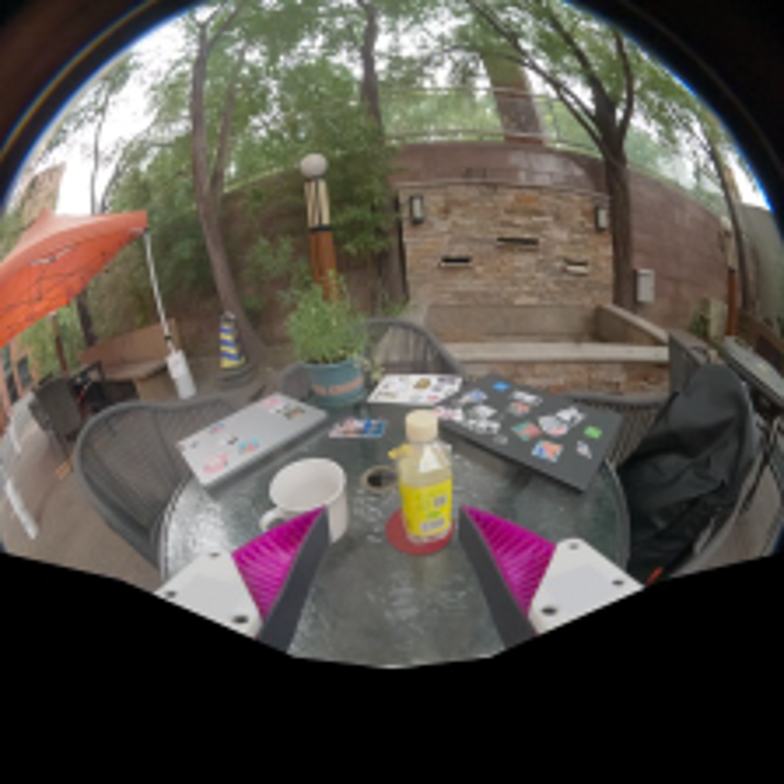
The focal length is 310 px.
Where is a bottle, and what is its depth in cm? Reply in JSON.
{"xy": [425, 460], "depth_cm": 29.6}
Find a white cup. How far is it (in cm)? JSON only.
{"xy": [302, 484], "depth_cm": 39.0}
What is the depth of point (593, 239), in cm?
235.7
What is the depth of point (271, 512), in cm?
32.8
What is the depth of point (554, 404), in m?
0.588
